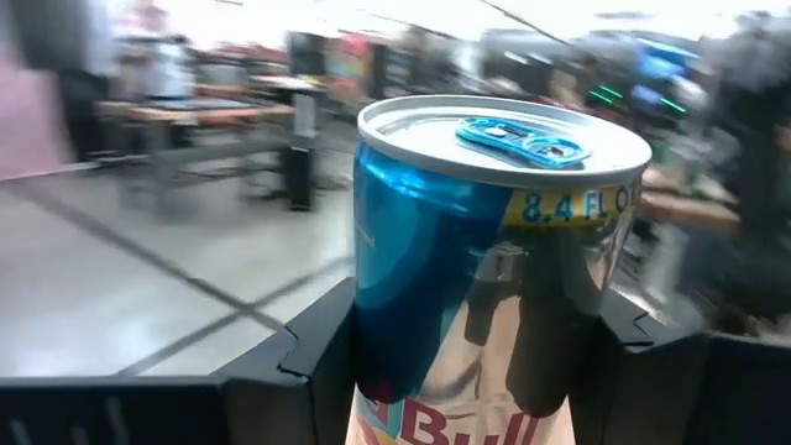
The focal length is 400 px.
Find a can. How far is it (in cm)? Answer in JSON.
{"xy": [498, 178], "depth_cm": 6.0}
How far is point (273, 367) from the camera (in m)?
0.060
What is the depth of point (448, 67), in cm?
516.3
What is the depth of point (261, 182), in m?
3.819
